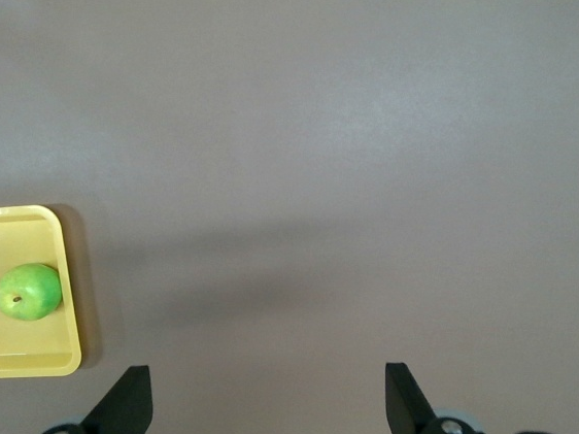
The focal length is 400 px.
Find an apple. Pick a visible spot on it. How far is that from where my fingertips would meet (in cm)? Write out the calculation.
Where the fingertips would meet: pixel (268, 371), depth ≈ 16.4 cm
Apple: pixel (30, 292), depth ≈ 54.7 cm
Forward = object depth - fingertip depth = 54.7 - 16.4 = 38.3 cm
Right of the fingertips ≈ -35.6 cm
Down from the fingertips ≈ 3.1 cm
Total distance = sqrt(forward^2 + right^2 + down^2) = sqrt(38.3^2 + (-35.6)^2 + 3.1^2) = 52.4 cm
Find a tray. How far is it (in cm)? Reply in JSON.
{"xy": [5, 225], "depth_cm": 59.5}
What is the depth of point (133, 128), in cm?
56.9
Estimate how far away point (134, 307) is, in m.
0.611
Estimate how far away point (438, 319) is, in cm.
57.1
